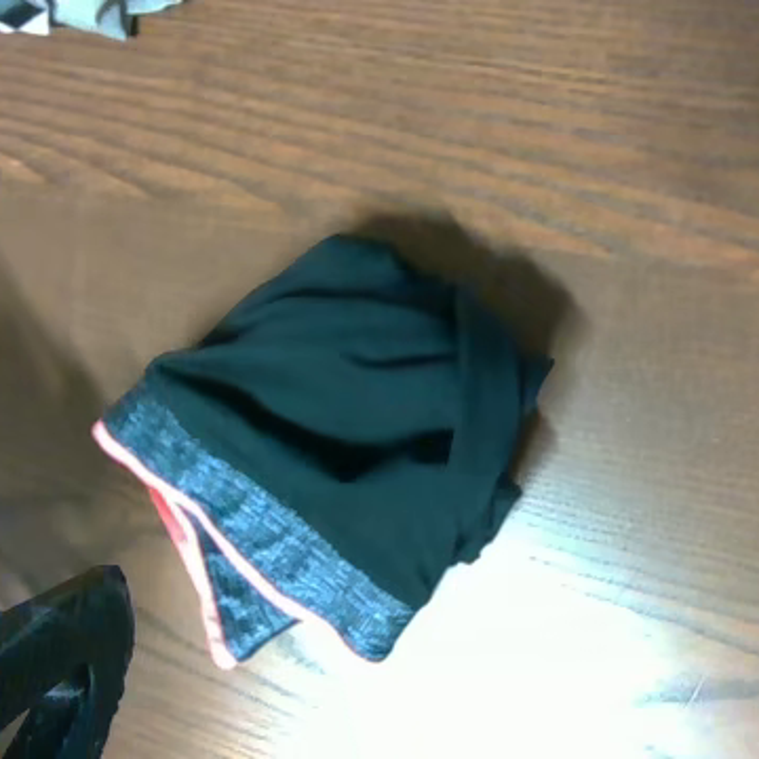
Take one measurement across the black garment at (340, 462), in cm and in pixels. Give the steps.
Actual span ≈ 16.0 cm
Edges: (206, 339), (450, 563)
Apparent span = sqrt((450 - 206)^2 + (563 - 339)^2) = 331 px
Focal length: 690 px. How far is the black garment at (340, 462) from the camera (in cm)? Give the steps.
Depth = focal length * actual span / apparent span = 690 * 16.0 / 331 = 33.4 cm
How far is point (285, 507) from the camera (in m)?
0.310
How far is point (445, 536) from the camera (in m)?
0.291
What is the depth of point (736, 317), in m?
0.323
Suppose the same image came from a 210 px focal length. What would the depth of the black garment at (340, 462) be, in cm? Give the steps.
Depth = focal length * actual span / apparent span = 210 * 16.0 / 331 = 10.2 cm
